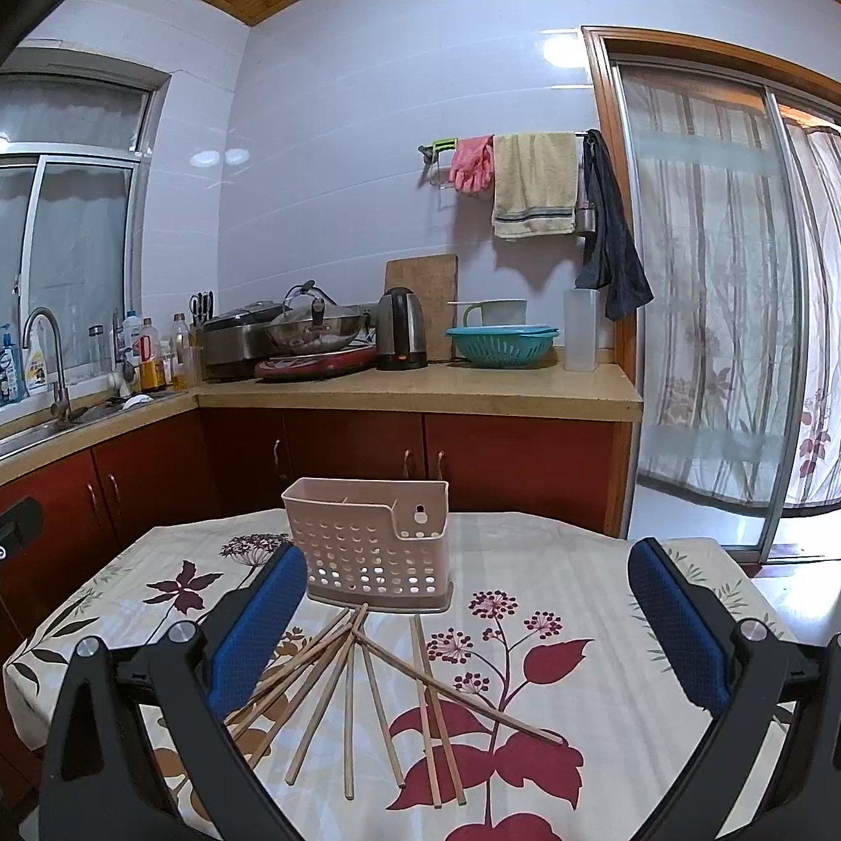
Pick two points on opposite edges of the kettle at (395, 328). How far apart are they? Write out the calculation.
True size ≈ 13.3 cm
Opposite edges: (376, 328), (424, 328)
Apparent size = 424 - 376 = 48 px
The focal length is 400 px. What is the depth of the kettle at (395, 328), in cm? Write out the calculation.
Depth = focal length × true size / apparent size = 400 × 13.3 / 48 = 110.8 cm
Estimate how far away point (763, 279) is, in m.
1.077
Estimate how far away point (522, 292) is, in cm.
118.8
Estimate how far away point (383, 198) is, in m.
1.216
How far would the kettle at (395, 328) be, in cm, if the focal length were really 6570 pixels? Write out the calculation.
Depth = focal length × true size / apparent size = 6570 × 13.3 / 48 = 1820.4 cm
